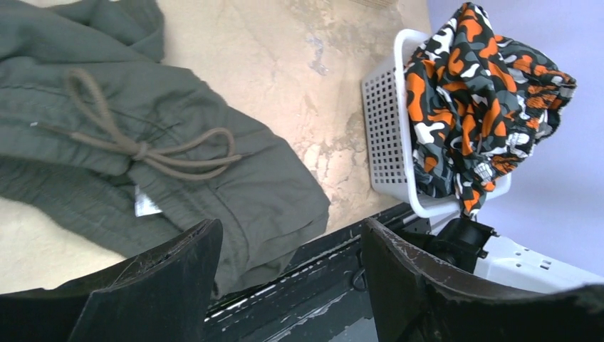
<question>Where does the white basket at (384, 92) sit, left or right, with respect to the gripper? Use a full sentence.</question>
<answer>The side of the gripper that the white basket is on is the right.</answer>
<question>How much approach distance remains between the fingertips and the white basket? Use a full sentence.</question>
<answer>Depth-wise, along the approach, the white basket lies in front of the fingers by 306 millimetres.</answer>
